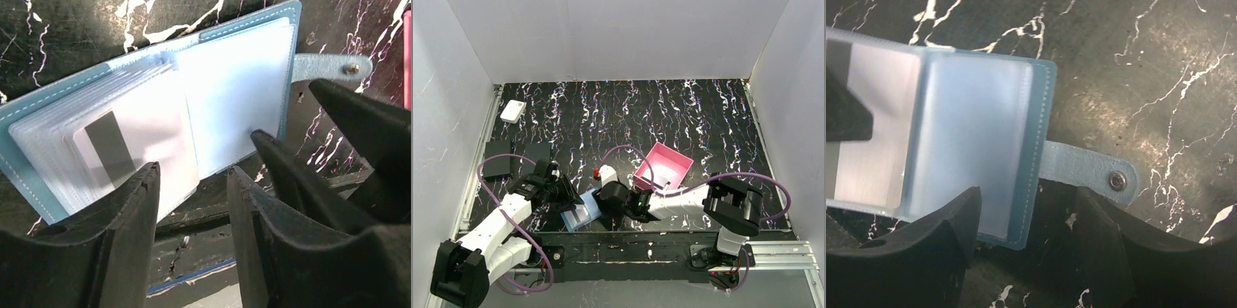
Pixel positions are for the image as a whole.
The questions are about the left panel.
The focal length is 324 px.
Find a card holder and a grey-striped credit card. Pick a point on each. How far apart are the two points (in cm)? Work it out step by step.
Card holder: pixel (237, 85), depth ≈ 16.6 cm
Grey-striped credit card: pixel (140, 140), depth ≈ 14.8 cm
Gap across the image ≈ 5.4 cm
Depth gap = 16.6 − 14.8 = 1.8 cm
Straight-line distance = √(gap across the image² + depth gap²) = √(5.4² + 1.8²) = 5.7 cm
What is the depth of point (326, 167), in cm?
33.4
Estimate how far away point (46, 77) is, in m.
0.13
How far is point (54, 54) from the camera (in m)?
0.13
